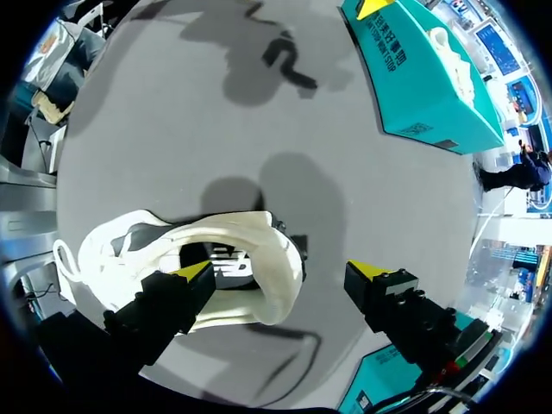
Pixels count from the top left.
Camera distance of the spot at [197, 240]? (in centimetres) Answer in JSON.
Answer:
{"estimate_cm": 11.6}
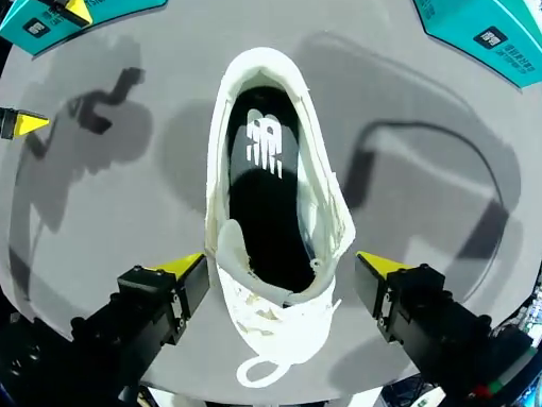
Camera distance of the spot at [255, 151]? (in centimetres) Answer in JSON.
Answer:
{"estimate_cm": 18.5}
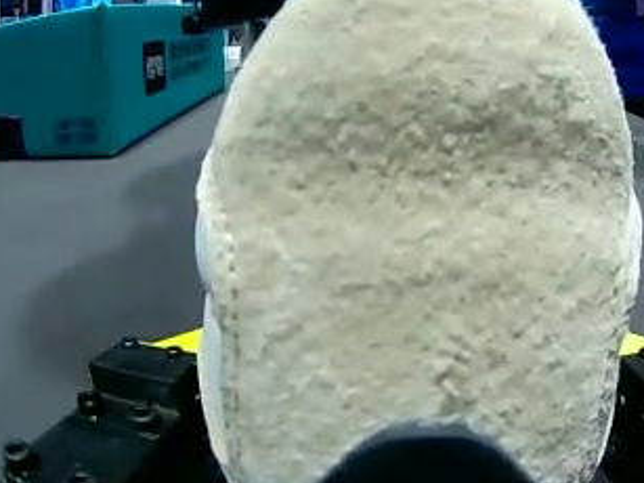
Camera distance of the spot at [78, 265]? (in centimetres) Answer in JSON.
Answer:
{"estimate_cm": 22.3}
